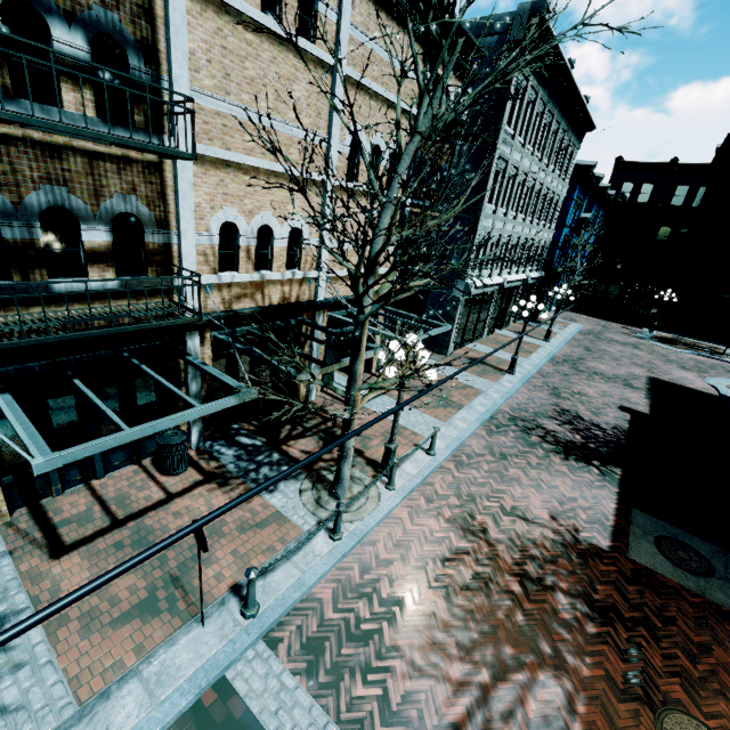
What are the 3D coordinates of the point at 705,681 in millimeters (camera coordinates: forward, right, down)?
(5789, 5400, 5020)

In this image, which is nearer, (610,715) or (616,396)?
(610,715)

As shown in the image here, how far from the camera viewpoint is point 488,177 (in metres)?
15.3

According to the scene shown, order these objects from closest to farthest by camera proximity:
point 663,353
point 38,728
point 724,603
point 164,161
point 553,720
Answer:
1. point 38,728
2. point 553,720
3. point 164,161
4. point 724,603
5. point 663,353

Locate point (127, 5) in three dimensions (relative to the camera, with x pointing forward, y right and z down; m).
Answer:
(5.59, -3.64, -5.51)

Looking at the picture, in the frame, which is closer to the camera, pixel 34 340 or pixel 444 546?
pixel 34 340

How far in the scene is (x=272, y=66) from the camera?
7.65 m

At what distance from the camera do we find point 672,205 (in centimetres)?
3825

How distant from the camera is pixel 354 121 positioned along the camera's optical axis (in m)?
5.57

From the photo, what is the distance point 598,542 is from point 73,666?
9.71 m

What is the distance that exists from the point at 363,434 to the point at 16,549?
7.52 m

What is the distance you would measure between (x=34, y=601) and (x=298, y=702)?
4195mm

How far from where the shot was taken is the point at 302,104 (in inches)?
335

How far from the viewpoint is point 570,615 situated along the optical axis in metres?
6.52

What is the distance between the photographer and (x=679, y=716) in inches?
208

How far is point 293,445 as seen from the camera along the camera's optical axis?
9.82m

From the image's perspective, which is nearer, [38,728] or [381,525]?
[38,728]

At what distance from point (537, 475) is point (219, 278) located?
979 cm

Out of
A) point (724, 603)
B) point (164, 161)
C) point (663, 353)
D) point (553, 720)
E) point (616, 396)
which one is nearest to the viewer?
point (553, 720)

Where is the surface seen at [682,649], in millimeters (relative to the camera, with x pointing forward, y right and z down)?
(6219, 5412, 4849)

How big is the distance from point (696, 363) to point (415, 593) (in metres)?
27.8

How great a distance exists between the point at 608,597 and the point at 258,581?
654 centimetres

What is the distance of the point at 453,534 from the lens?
788 cm
